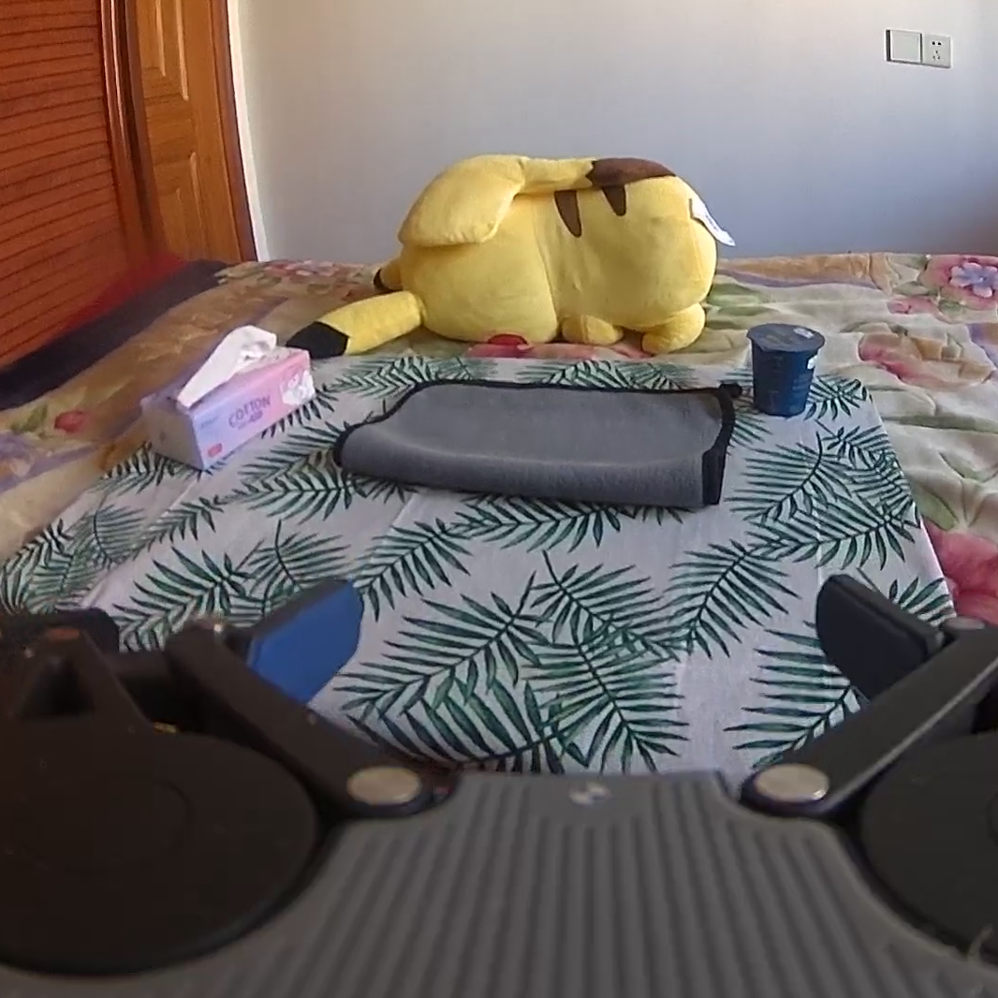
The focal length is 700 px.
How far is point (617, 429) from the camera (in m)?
0.552
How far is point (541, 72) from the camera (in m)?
1.598
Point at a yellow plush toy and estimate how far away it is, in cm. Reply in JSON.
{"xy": [585, 251], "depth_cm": 76.5}
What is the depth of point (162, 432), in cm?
53.0
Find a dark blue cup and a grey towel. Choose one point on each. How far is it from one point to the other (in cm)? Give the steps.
Dark blue cup: at (783, 348), depth ≈ 55.8 cm
Grey towel: at (533, 441), depth ≈ 53.6 cm
Gap across the image ≈ 21.7 cm
Depth gap = 55.8 - 53.6 = 2.2 cm
Distance = √(gap across the image² + depth gap²) = √(21.7² + 2.2²) = 21.8 cm
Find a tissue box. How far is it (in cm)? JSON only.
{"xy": [262, 394], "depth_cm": 57.4}
